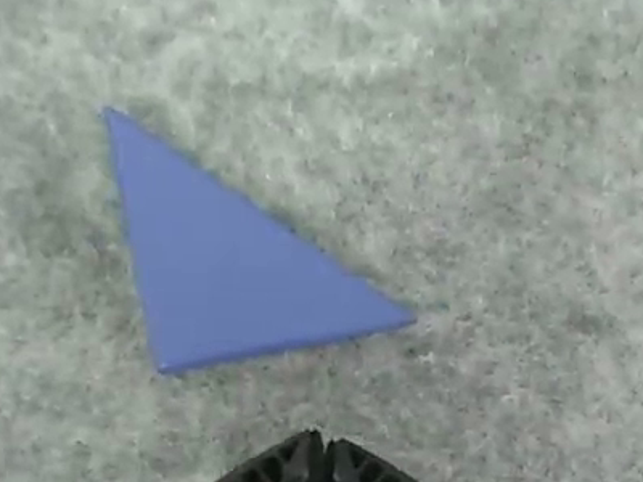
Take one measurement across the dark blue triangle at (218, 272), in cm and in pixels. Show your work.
True span: about 3.3 cm
Edges: (156, 364), (261, 211)
Span in pixels = sqrt((261 - 156)^2 + (364 - 211)^2) = 186 px
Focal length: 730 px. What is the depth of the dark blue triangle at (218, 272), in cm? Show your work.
Distance = focal length * true span / span in pixels = 730 * 3.3 / 186 = 13.0 cm
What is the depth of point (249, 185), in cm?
13.9
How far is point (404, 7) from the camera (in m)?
0.147
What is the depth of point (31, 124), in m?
0.134
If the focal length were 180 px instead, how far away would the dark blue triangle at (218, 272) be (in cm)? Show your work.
Distance = focal length * true span / span in pixels = 180 * 3.3 / 186 = 3.2 cm
